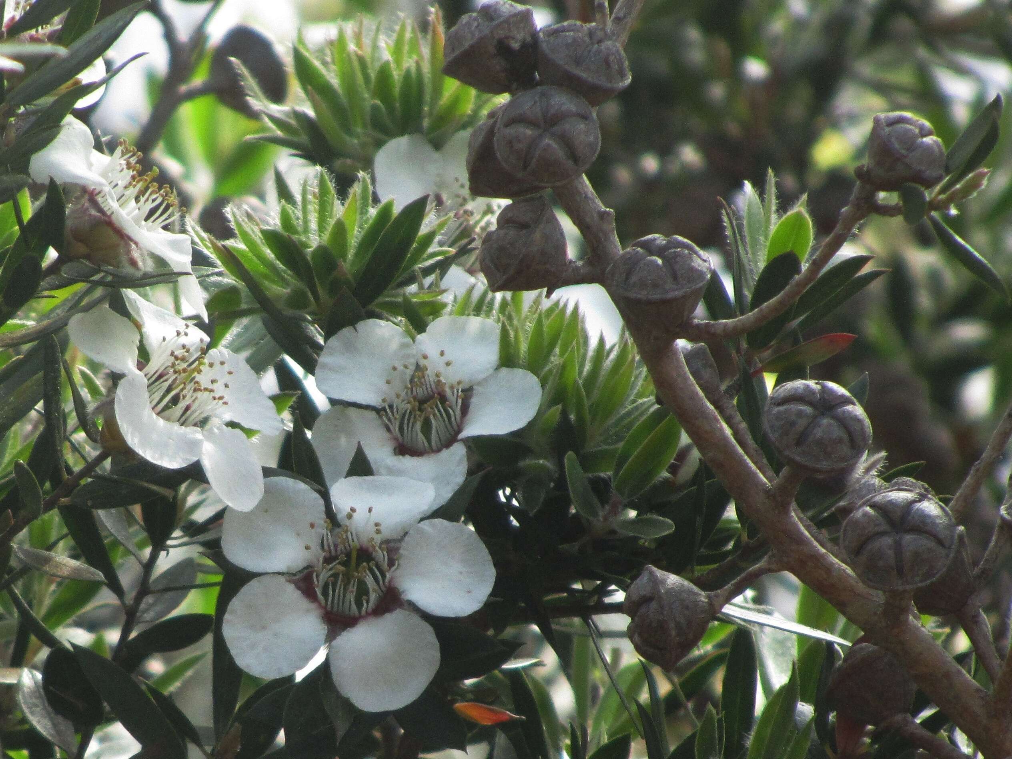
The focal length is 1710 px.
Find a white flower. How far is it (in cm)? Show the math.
Position in the image: (351, 584)
Edge pixels: (226, 555), (491, 588)
Span in pixels = sqrt((491 - 226)**2 + (588 - 555)**2) = 267 px
Real span ~ 2.2 cm
Distance = focal length * real span / span in pixels = 1710 * 2.2 / 267 = 14.1 cm
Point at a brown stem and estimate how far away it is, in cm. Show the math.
Position in the image: (796, 285)
Edge pixels: (698, 340), (874, 194)
Span in pixels = sqrt((874 - 698)**2 + (340 - 194)**2) = 229 px
Real span ~ 1.7 cm
Distance = focal length * real span / span in pixels = 1710 * 1.7 / 229 = 12.7 cm
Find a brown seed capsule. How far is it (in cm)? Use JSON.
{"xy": [899, 539], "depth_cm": 12.1}
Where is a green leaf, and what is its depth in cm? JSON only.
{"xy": [972, 144], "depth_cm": 13.1}
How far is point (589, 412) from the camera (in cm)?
15.2
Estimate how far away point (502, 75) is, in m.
0.14
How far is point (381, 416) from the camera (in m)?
0.15
